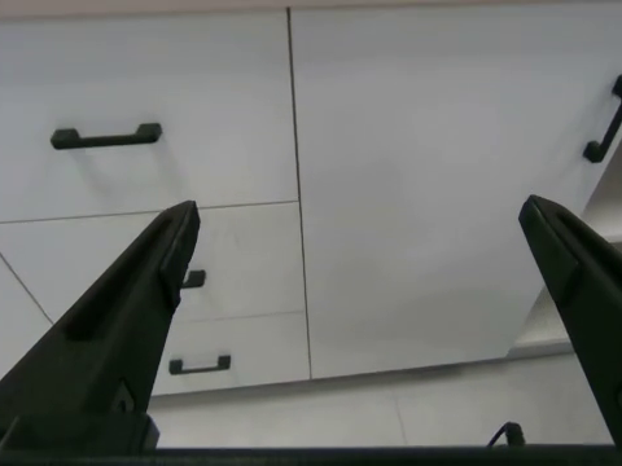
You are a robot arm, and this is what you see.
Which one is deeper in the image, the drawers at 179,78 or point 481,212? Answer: point 481,212
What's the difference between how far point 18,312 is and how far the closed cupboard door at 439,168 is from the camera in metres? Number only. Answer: 0.117
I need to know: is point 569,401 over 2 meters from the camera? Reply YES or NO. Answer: NO
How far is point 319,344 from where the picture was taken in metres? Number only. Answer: 0.730
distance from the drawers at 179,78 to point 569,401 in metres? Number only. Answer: 0.938
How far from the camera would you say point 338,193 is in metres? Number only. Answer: 0.512
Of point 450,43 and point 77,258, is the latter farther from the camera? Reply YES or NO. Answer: YES
